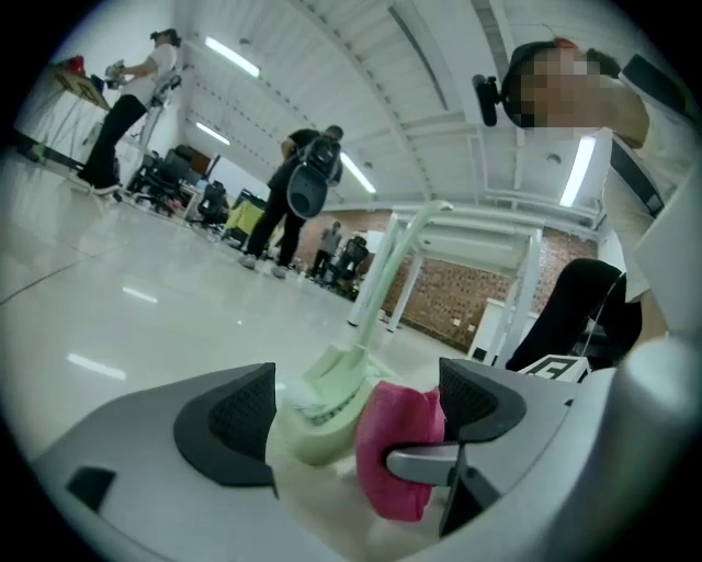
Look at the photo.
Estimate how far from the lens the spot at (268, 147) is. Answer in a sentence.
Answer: It's about 3.70 metres away.
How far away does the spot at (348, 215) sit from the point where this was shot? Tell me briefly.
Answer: About 4.84 metres.
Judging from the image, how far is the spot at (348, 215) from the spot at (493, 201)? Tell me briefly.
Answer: Roughly 3.74 metres in a straight line.
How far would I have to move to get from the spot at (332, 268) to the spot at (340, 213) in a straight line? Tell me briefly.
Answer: Approximately 2.94 metres.
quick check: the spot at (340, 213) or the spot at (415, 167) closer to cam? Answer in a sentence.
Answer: The spot at (415, 167) is nearer.
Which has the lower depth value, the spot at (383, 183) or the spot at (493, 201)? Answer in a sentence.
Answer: The spot at (493, 201) sits closer.
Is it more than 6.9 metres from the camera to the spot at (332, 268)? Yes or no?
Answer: no
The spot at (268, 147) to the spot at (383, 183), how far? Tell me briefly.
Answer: Roughly 3.52 metres in a straight line.
